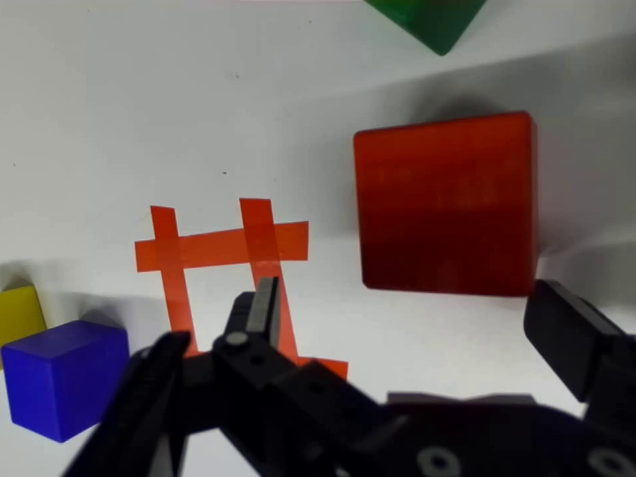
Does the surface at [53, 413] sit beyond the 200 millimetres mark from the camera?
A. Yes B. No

A

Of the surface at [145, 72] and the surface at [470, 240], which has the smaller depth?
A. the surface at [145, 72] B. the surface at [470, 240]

B

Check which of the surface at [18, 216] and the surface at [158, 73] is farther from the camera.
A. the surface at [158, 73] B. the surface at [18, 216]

B

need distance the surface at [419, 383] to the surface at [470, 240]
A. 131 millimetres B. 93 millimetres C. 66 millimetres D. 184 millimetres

B

